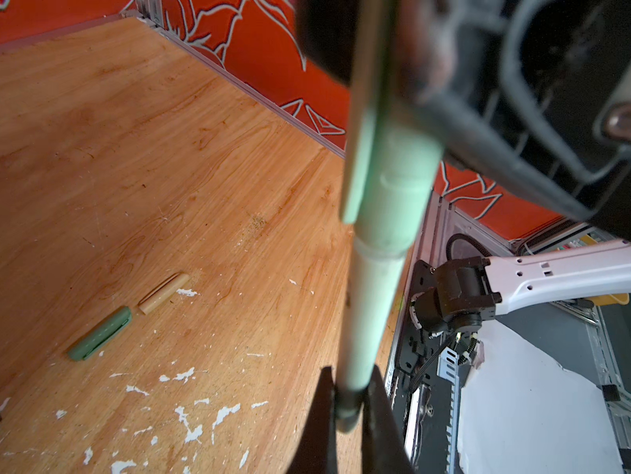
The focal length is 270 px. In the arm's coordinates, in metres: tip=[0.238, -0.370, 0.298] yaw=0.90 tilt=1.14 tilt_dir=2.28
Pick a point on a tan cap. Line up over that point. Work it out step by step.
Tan cap: at (163, 294)
Where the gripper would land: (249, 419)
Error right in the image ≈ -0.124 m
Error up in the image ≈ 0.112 m
Image right, in the arm's axes = (cos(yaw), sin(yaw)) = (cos(0.90), sin(0.90)) = (0.622, 0.783)
Image up, in the arm's axes = (-sin(yaw), cos(yaw)) = (-0.783, 0.622)
Move = error right * image right + error up * image up = -0.124 * (0.622, 0.783) + 0.112 * (-0.783, 0.622) = (-0.165, -0.027) m
New position = tip + move = (0.238, -0.370) + (-0.165, -0.027) = (0.073, -0.397) m
Length of the move = sqrt((-0.165)^2 + (-0.027)^2) = 0.167 m
Lined up before the move (within 0.02 m)? 0.167 >= 0.02, so no
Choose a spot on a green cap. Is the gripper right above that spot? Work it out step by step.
Green cap: at (99, 335)
Where the gripper would land: (249, 419)
Error right in the image ≈ -0.165 m
Error up in the image ≈ 0.063 m
Image right, in the arm's axes = (cos(yaw), sin(yaw)) = (cos(0.90), sin(0.90)) = (0.622, 0.783)
Image up, in the arm's axes = (-sin(yaw), cos(yaw)) = (-0.783, 0.622)
Move = error right * image right + error up * image up = -0.165 * (0.622, 0.783) + 0.063 * (-0.783, 0.622) = (-0.152, -0.090) m
New position = tip + move = (0.238, -0.370) + (-0.152, -0.090) = (0.086, -0.460) m
Length of the move = sqrt((-0.152)^2 + (-0.090)^2) = 0.177 m
Lined up (within 0.02 m)? 0.177 >= 0.02, so no
